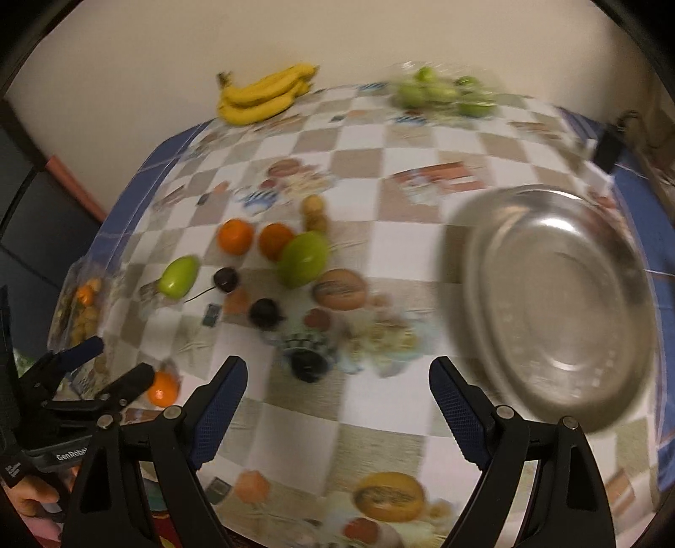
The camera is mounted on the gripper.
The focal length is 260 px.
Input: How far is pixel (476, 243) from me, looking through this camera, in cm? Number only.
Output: 17.8
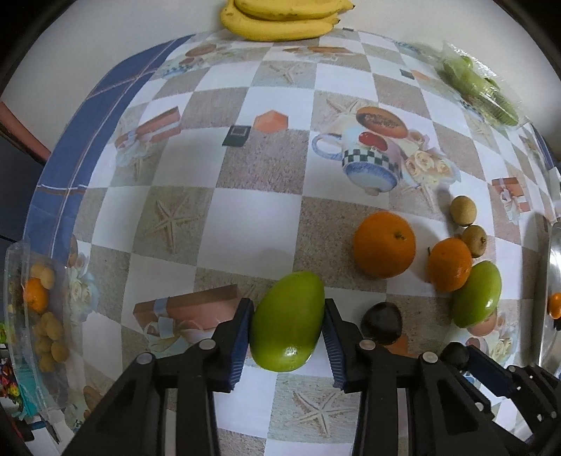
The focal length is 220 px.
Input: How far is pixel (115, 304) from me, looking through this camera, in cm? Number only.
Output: 13.9
